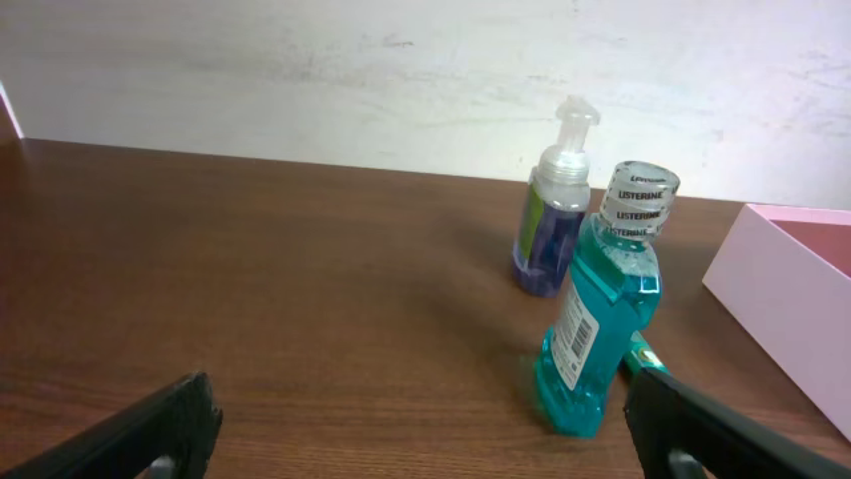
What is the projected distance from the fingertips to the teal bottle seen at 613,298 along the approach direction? 11.9 cm along the approach axis.
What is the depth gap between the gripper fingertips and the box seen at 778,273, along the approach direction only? That'd be 24.0 cm.
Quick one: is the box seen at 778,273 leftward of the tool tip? Nope
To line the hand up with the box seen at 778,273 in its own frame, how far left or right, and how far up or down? The sideways and vertical offset from the gripper's axis to the box seen at 778,273 is 29.6 cm to the right and 11.0 cm down.
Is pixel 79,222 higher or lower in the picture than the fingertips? Pixel 79,222 is higher in the picture.
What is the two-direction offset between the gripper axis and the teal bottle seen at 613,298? Move the gripper 9.8 cm to the right and 5.4 cm down.
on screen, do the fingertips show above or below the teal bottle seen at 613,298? The fingertips appear below the teal bottle seen at 613,298 in the 2D image.
